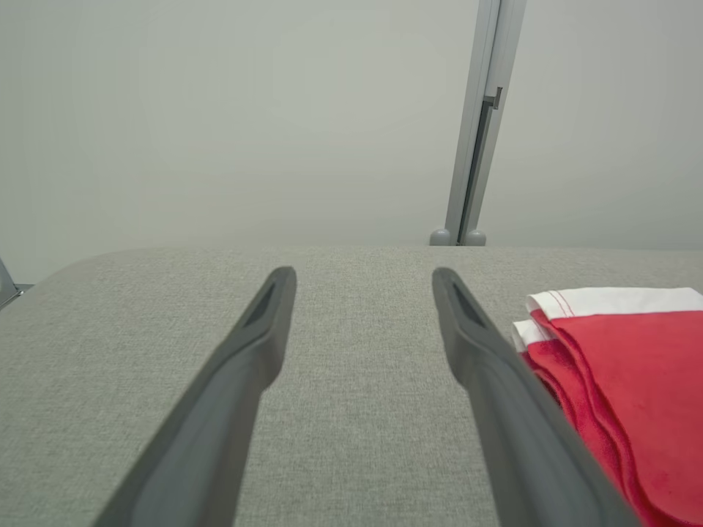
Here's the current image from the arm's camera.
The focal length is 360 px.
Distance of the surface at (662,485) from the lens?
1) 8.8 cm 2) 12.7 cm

2)

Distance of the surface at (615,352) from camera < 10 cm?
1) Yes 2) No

2)

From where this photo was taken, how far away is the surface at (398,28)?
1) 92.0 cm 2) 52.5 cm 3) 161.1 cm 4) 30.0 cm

2)

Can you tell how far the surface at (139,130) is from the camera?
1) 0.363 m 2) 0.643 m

2)

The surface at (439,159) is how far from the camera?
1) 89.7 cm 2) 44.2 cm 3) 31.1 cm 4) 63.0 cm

4)

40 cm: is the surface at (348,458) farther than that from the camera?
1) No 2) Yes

1)

